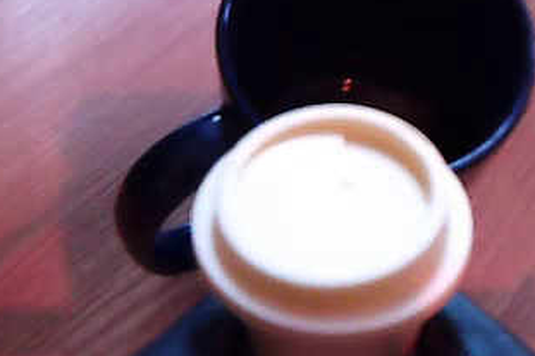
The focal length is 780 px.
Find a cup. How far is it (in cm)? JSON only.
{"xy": [332, 220], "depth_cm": 9.1}
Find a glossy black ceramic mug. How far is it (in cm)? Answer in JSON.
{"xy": [363, 6], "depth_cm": 24.8}
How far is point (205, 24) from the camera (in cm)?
30.6
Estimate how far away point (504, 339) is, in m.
0.102
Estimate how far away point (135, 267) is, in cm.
26.2
